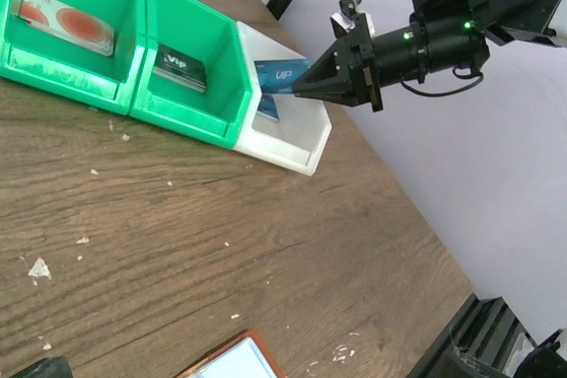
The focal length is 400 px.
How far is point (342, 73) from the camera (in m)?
0.447
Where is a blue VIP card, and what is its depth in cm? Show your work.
Pixel: (276, 74)
Endpoints: (281, 59), (283, 94)
Size in the image = sqrt((283 - 281)^2 + (94 - 59)^2) = 35 px
True size: about 4.8 cm
Distance = focal length * true size / size in the image = 400 * 4.8 / 35 = 54.9 cm
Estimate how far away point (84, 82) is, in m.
0.363
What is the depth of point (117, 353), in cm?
29.3
